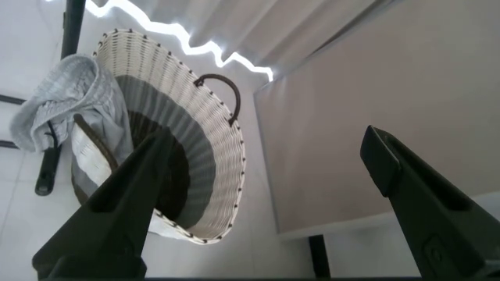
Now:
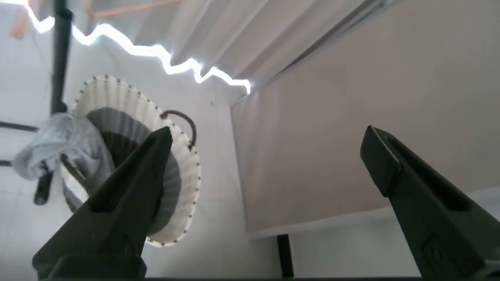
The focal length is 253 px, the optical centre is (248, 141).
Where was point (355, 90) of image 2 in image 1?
[411, 64]
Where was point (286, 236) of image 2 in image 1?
[320, 237]
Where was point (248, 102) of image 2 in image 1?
[273, 89]
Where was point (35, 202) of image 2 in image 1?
[37, 192]
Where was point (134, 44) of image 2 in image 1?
[151, 19]
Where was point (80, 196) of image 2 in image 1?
[96, 177]
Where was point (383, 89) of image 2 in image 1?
[450, 59]
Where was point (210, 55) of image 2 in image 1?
[232, 38]
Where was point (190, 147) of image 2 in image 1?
[230, 122]
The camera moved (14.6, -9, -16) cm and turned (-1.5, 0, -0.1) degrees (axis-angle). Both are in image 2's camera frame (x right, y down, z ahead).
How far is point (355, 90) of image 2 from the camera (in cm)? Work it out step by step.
In image 1: (411, 64)
Lens distortion: small
Corrected for the turn = (411, 64) rotated by (1.5, 0, 0.1) degrees = (413, 57)
Parallax in x = 413 - 355 = 58 px
Pixels from centre = 413 - 248 = 165 px
Depth = (focal length * move right - pixels from centre * move ahead) / parallax = (253 * 14.6 - 165 * (-16)) / 58 = (3693.8 - (-2640)) / 58 = 6333.8 / 58 = 109.2 cm
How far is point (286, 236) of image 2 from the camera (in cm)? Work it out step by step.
In image 1: (320, 237)
Lens distortion: small
Corrected for the turn = (320, 237) rotated by (1.5, 0, 0.1) degrees = (319, 230)
Parallax in x = 319 - 286 = 33 px
Pixels from centre = 319 - 248 = 71 px
Depth = (focal length * move right - pixels from centre * move ahead) / parallax = (253 * 14.6 - 71 * (-16)) / 33 = (3693.8 - (-1136)) / 33 = 4829.8 / 33 = 146.4 cm
